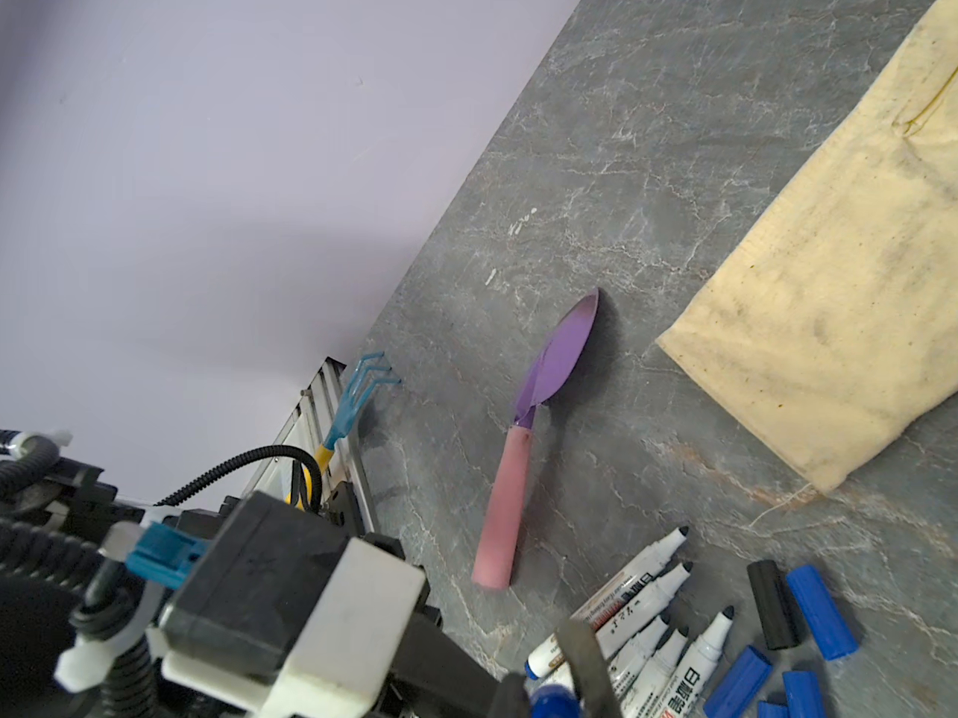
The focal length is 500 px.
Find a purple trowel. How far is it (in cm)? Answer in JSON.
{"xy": [558, 356], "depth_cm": 33.7}
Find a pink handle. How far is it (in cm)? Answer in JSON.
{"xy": [508, 490], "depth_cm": 33.2}
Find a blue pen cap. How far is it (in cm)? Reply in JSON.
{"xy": [802, 685], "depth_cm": 20.2}
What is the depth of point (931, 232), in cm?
22.3
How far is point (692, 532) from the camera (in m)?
0.27
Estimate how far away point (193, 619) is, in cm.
9.8
